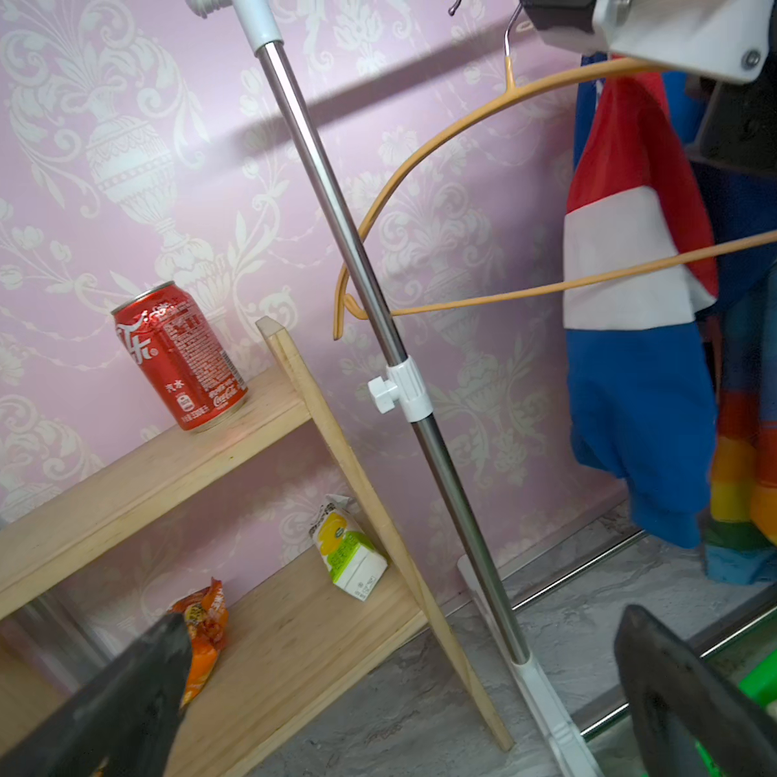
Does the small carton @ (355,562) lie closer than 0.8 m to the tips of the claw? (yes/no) Yes.
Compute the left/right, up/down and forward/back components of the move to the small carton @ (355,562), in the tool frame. 0.048 m to the left, 0.251 m down, 0.243 m forward.
